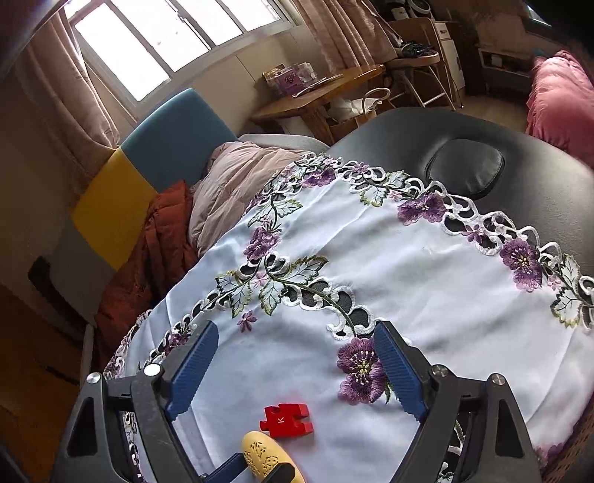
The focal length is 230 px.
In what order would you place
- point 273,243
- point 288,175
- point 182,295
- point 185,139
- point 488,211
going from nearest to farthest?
point 488,211, point 273,243, point 182,295, point 288,175, point 185,139

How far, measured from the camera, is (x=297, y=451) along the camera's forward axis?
0.495 feet

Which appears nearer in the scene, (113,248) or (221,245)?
(221,245)

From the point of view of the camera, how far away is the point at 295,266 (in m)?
0.28

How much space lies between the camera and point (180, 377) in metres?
0.07

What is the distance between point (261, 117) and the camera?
86.8 centimetres

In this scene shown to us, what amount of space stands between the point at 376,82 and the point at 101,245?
1.51 metres

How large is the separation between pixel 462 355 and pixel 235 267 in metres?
0.31

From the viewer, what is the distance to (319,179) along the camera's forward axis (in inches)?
14.40

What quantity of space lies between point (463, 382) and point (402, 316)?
128mm

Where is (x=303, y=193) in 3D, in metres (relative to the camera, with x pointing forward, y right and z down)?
(0.366, 0.013, -0.109)

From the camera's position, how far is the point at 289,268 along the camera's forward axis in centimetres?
28.5

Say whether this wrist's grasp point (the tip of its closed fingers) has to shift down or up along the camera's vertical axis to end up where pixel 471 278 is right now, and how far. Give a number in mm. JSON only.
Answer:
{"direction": "up", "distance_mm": 19}

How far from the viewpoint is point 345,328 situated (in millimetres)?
206

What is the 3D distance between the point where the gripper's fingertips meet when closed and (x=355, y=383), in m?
0.09

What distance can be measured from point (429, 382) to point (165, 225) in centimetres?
67.1

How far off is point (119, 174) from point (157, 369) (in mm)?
936

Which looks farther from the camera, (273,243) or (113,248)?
(113,248)

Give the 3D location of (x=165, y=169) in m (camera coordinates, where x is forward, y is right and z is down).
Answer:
(0.719, -0.493, -0.342)

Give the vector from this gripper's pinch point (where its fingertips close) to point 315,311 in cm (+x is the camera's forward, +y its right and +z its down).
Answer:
(10.3, 2.0, 1.6)

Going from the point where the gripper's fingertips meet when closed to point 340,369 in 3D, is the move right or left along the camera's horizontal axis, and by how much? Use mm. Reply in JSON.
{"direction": "right", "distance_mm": 39}

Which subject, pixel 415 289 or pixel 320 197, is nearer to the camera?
pixel 415 289

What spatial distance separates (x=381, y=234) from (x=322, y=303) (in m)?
0.10

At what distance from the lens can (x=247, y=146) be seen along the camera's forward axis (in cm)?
59.7

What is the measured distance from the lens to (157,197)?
2.108 ft

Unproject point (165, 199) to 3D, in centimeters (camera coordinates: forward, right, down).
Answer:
(61.4, -40.6, -19.0)

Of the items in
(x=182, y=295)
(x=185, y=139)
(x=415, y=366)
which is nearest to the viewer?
(x=415, y=366)
